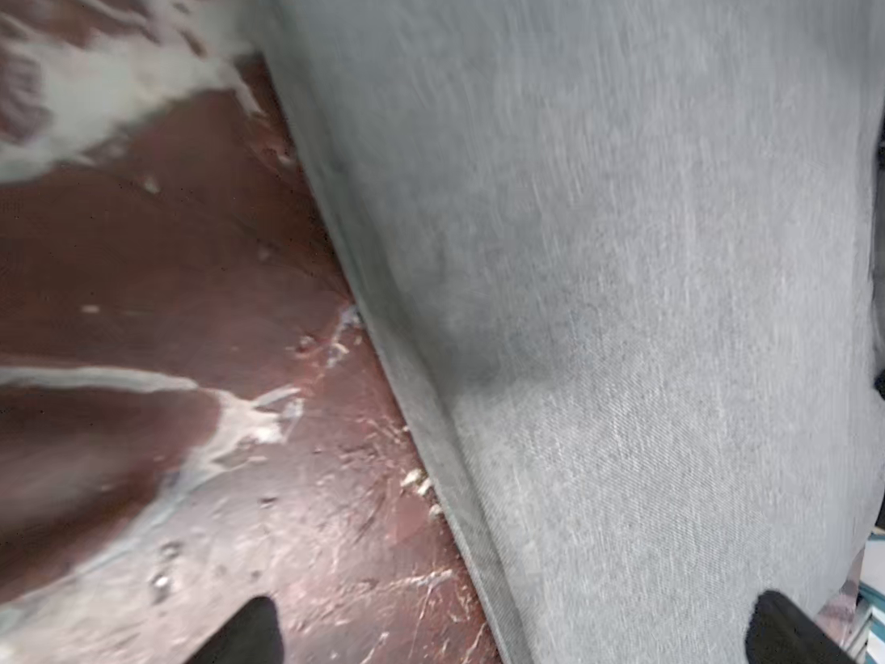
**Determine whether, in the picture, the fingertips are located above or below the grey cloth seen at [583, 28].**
below

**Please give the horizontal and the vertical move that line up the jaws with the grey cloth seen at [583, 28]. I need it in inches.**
right 0.6, up 3.4

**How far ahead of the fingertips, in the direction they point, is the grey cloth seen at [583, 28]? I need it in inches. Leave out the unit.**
2.6

